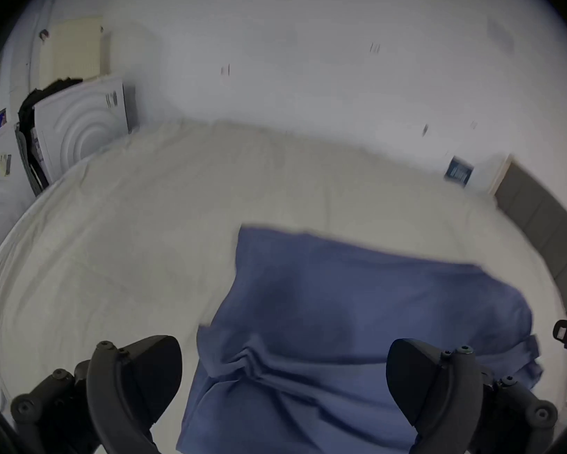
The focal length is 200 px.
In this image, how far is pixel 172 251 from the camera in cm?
25.2

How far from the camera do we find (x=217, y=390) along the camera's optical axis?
0.450 ft

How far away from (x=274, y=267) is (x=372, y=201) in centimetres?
29.8

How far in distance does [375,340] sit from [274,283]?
143 millimetres

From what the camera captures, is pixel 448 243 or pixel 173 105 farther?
pixel 173 105

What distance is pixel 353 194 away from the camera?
16.83 inches

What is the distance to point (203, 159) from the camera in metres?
0.481

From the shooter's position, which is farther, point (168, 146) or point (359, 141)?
point (359, 141)

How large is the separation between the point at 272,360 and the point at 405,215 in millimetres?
410

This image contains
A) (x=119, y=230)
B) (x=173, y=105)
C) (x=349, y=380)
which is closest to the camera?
(x=349, y=380)

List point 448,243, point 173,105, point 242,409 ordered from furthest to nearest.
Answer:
1. point 173,105
2. point 448,243
3. point 242,409

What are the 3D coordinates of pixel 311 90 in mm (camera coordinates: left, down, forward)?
(-120, -611, 752)

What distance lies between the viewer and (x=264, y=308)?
0.209 m

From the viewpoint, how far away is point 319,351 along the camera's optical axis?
178 millimetres

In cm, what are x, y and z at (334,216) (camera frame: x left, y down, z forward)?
(-9.3, -1.9, 35.1)

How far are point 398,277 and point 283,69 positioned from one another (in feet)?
2.995

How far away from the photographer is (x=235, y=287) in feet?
0.735

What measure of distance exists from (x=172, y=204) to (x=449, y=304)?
51.5 cm

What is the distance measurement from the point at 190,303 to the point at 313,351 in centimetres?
14.7

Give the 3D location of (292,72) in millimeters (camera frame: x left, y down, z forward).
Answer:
(-38, -688, 708)

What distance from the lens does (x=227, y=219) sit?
31.1 cm

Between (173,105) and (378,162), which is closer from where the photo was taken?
(378,162)

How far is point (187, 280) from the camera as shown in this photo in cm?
22.3
